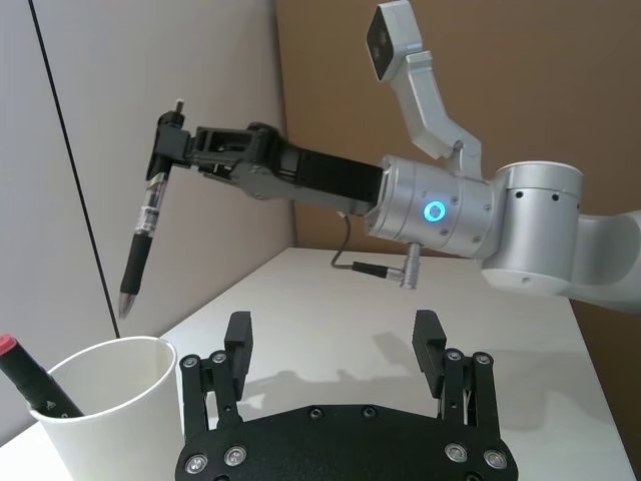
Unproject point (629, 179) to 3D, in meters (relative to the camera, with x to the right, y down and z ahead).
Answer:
(0.460, -0.093, 0.579)

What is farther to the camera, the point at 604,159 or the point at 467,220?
the point at 604,159

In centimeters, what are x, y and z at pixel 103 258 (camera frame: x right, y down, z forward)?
(-24.9, 1.8, 45.0)

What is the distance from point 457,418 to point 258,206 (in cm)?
64.8

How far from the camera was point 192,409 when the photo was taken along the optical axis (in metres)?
0.137

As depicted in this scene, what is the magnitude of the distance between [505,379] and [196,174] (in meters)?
0.481

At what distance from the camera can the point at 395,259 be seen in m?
0.763

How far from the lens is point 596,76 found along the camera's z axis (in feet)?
1.852

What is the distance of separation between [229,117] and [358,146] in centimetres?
24.2

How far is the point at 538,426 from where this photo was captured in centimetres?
34.6

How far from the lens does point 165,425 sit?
26.0 cm

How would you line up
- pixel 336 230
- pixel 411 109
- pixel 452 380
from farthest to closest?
1. pixel 336 230
2. pixel 411 109
3. pixel 452 380

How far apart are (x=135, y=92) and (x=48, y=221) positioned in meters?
0.188

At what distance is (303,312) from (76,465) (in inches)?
13.90

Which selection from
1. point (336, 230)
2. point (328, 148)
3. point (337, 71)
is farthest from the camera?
point (336, 230)

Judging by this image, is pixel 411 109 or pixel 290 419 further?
pixel 411 109

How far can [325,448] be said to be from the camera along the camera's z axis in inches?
4.46

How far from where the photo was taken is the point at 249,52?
685mm

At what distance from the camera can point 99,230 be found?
44.3 centimetres

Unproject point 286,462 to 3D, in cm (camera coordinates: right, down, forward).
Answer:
(-0.9, 6.2, 11.0)

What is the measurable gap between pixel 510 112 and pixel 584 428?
1.541 feet

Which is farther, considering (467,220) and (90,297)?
(90,297)

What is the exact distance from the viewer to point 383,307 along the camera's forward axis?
575 mm
